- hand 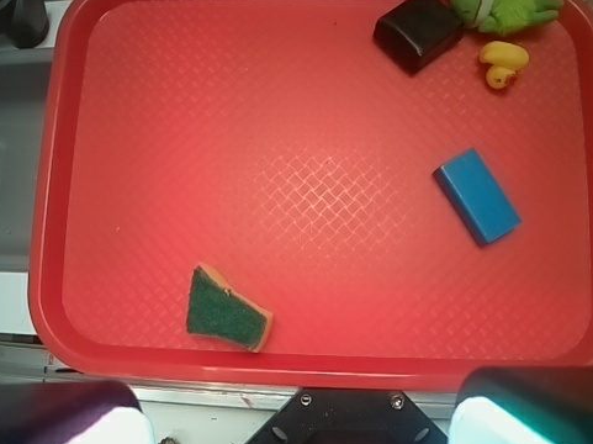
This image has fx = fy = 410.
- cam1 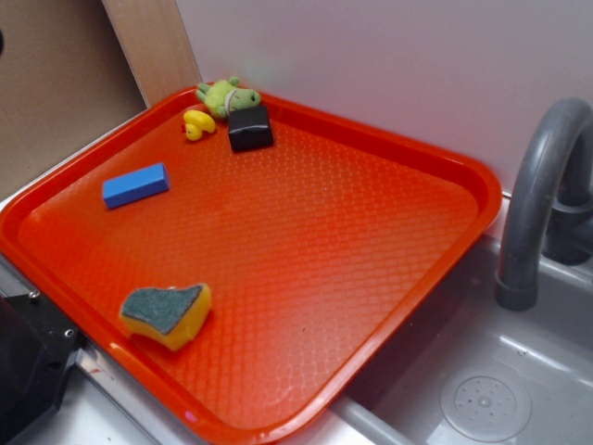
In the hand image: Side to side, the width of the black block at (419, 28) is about 5.4 cm.
